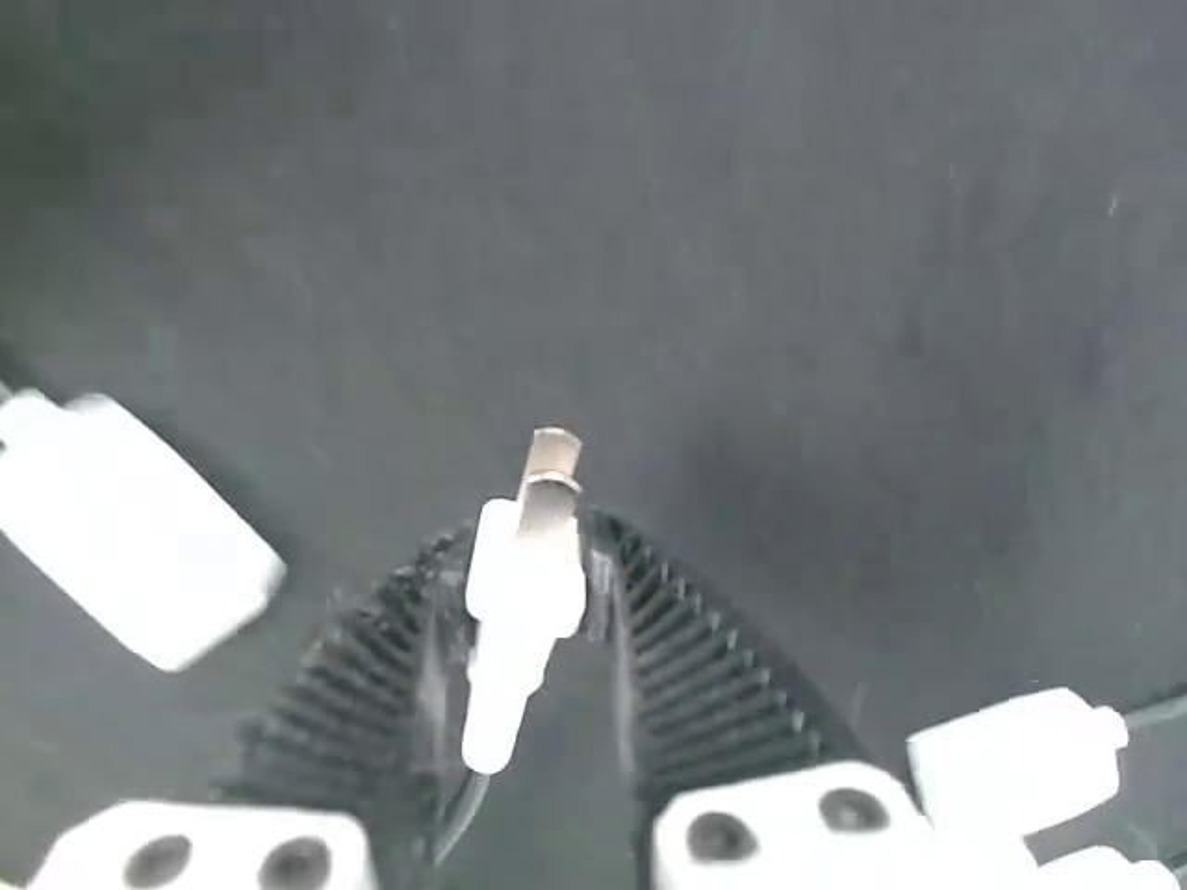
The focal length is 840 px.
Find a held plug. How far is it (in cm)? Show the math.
Location: (522, 603)
Edges: (466, 600), (584, 603)
Size in pixels = √((584 − 466)² + (603 − 600)²) = 118 px
Real size ≈ 1.6 cm
Distance = focal length × real size / size in pixels = 840 × 1.6 / 118 = 11.4 cm
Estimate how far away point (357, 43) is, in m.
0.17
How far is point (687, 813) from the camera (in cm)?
7.6
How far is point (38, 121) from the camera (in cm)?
16.3
